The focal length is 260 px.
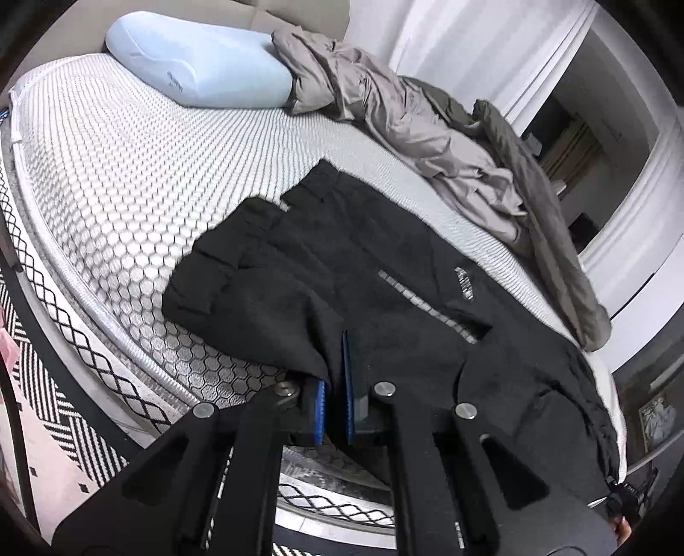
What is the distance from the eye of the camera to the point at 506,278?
51.2 centimetres

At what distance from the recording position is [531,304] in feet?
1.682

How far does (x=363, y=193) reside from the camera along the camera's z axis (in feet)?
1.115

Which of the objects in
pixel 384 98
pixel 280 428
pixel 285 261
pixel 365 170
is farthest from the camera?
pixel 384 98

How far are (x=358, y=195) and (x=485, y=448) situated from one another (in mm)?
318

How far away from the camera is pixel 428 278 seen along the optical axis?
304 mm

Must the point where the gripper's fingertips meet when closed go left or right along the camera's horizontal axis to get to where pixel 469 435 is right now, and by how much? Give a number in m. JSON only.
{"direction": "right", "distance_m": 0.037}

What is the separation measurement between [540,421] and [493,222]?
603 mm

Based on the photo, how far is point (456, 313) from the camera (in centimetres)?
28.6

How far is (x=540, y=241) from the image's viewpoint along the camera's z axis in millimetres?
661

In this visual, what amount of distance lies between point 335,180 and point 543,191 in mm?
757

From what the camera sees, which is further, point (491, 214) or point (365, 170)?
point (491, 214)

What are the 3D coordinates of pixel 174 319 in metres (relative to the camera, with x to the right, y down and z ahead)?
(-0.090, 0.024, 0.125)

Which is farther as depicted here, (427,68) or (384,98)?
(427,68)

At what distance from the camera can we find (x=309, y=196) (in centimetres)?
28.1

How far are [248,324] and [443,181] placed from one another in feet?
2.393

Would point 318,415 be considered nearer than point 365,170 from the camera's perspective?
Yes

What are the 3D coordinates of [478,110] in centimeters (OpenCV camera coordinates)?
(63.3, -73.9, 87.6)

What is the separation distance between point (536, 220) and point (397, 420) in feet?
2.920

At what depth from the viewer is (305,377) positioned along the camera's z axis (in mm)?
94

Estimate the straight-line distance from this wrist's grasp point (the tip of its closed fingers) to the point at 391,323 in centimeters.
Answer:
9.4

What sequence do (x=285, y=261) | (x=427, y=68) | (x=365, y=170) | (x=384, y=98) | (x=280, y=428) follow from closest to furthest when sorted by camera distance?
(x=280, y=428), (x=285, y=261), (x=365, y=170), (x=384, y=98), (x=427, y=68)

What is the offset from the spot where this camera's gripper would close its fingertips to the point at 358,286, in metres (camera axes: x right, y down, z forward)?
(0.020, -0.026, 0.097)

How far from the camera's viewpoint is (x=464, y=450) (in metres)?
0.052

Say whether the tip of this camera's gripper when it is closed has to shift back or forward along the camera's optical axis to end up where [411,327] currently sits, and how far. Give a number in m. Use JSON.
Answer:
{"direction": "forward", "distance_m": 0.088}

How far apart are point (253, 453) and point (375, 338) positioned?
15.8 cm

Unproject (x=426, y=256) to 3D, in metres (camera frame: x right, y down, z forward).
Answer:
(0.117, -0.025, 0.329)
